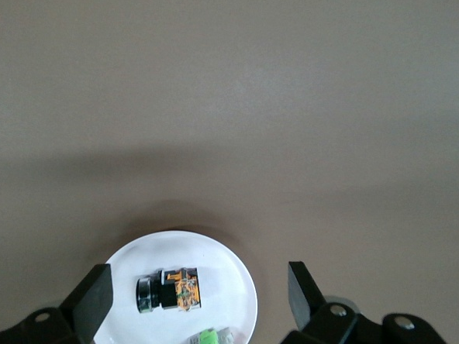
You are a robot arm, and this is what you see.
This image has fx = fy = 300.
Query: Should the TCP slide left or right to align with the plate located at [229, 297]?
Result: right
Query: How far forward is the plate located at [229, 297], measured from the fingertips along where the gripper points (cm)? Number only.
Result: 17
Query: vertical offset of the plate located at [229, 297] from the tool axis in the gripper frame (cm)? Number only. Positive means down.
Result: +12
